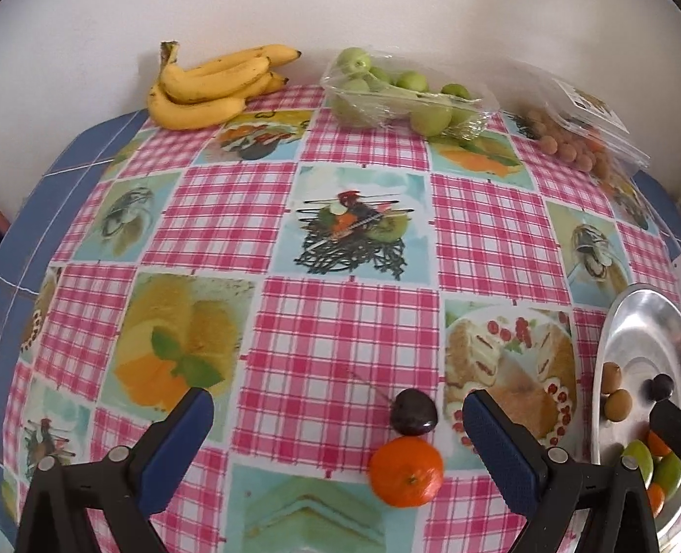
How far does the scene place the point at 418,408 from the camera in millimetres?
150

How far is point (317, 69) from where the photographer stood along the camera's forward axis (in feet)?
1.18

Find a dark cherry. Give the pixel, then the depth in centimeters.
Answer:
(413,412), 14.9 centimeters

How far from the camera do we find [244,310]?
0.666ft

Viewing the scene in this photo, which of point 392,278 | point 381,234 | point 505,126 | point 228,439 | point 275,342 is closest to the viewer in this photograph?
point 228,439

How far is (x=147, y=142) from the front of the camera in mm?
339

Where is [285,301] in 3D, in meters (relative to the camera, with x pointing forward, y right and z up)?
(0.206, -0.038, -0.017)

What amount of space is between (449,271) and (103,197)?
395 millimetres

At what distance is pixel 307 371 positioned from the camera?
0.18m

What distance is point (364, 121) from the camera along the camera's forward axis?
0.942ft

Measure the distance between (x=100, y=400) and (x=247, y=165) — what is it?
255 millimetres

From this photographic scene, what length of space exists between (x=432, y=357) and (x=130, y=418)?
21.9 cm

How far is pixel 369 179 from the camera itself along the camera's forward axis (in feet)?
0.86

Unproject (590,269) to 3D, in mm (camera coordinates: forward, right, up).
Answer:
(216, 241, 13)

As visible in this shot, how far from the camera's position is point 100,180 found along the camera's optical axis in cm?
30.4

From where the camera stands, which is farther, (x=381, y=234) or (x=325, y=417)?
(x=381, y=234)

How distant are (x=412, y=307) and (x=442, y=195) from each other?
0.12m

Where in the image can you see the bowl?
(644,310)

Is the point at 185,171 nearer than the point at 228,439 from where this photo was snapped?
No
